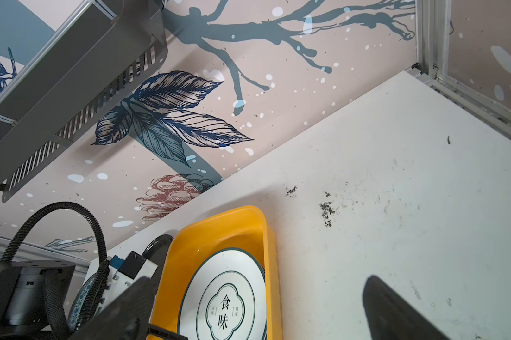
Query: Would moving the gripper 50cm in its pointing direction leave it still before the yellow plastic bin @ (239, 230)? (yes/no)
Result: no
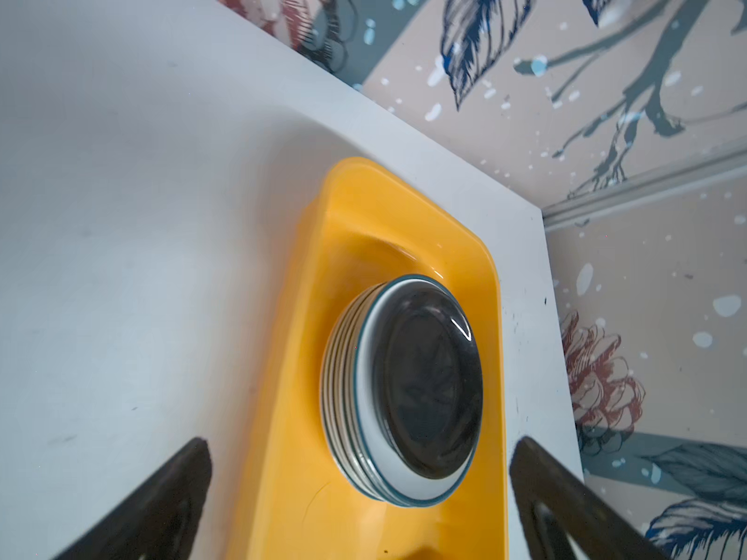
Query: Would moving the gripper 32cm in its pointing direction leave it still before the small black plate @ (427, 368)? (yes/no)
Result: no
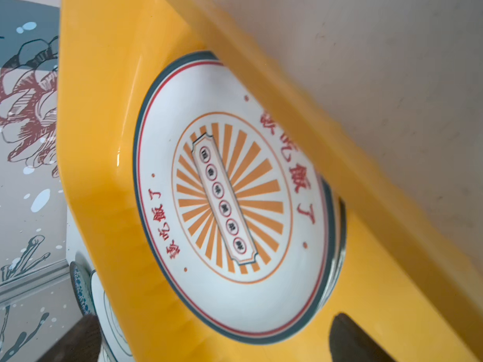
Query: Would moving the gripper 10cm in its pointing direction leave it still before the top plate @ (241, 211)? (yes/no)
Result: no
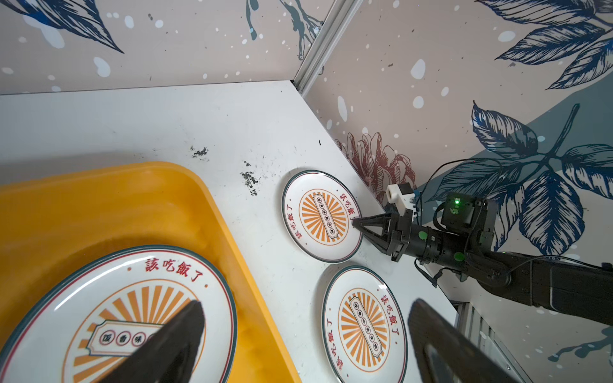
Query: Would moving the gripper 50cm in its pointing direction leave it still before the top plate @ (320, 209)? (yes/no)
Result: no
